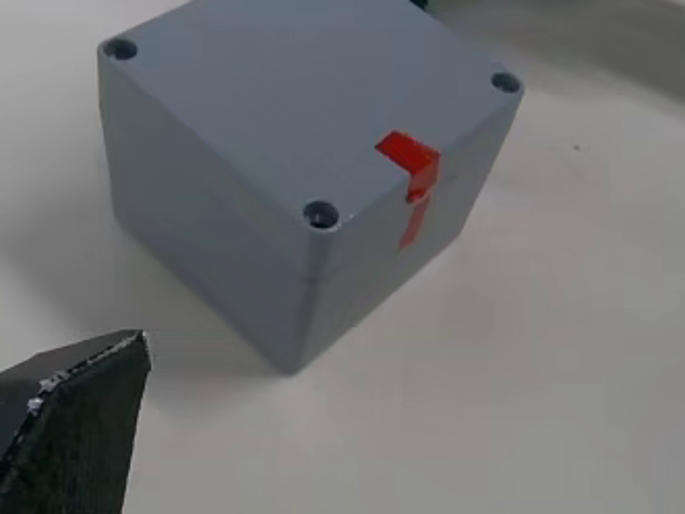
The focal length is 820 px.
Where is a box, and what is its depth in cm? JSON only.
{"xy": [305, 129], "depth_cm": 18.0}
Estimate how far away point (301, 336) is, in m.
0.193
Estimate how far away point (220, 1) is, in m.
0.197
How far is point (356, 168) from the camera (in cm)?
17.6
